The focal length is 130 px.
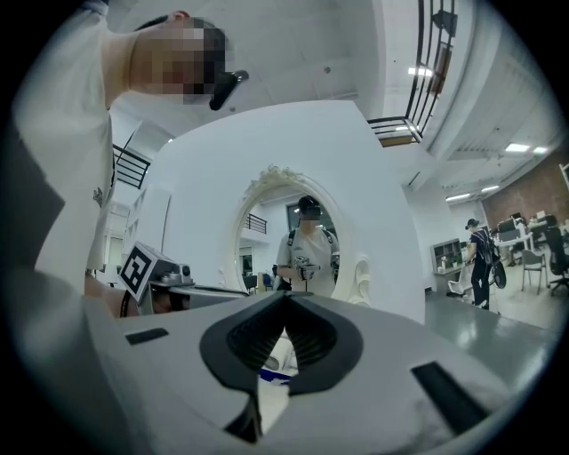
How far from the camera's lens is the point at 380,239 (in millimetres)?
392

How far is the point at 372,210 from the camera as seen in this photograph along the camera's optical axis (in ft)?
1.380

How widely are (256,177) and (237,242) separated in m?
0.324

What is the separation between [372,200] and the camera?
429 millimetres

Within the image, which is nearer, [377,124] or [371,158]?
[371,158]

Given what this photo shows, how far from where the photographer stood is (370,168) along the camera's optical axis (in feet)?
1.512

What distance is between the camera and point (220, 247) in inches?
24.77

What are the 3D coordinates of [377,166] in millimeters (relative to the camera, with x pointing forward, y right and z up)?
(456, 371, 234)

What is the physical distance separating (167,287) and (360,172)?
627 mm

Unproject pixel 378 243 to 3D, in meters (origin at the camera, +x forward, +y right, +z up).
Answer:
(0.390, 0.307, -0.064)

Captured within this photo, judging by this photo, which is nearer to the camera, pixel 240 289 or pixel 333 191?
pixel 333 191

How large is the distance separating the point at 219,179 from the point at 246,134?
364 mm

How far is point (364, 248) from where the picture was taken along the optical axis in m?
0.396

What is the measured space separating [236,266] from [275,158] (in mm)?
556

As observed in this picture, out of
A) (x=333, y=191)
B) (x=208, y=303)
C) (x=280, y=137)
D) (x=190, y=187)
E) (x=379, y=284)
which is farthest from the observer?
(x=190, y=187)

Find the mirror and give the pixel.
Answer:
[303,239]

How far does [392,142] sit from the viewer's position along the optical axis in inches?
73.55

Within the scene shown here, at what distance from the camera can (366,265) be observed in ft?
1.209
